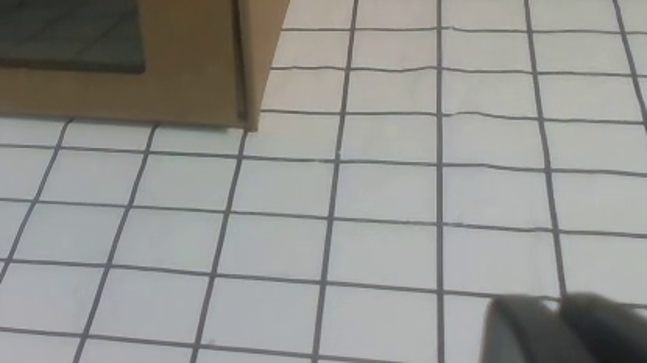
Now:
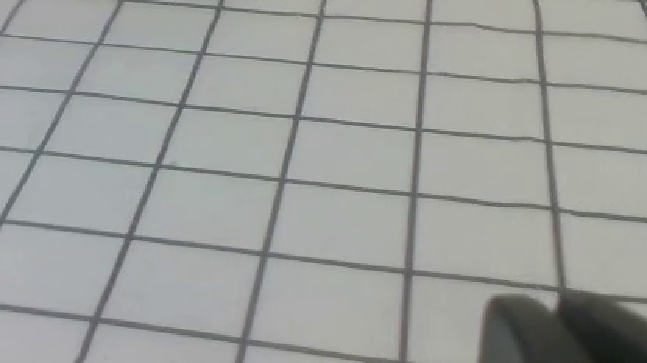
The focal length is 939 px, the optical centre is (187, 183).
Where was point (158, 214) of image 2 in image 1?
out of view
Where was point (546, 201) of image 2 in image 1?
out of view
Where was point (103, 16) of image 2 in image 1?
[131, 173]
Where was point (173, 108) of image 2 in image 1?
[206, 278]
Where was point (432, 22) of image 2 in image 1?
[444, 164]
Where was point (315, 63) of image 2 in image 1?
[336, 217]
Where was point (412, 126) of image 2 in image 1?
[432, 287]
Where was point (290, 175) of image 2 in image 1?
[322, 350]
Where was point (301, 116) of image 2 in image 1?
[327, 281]
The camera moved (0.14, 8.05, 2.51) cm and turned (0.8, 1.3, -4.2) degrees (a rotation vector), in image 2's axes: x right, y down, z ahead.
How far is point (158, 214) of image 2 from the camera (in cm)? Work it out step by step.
Match in image 1: out of view, so can't triangulate
Depth ≈ 34.6 cm
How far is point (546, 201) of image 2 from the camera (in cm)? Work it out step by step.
Match in image 1: out of view, so can't triangulate
Depth ≈ 34.3 cm
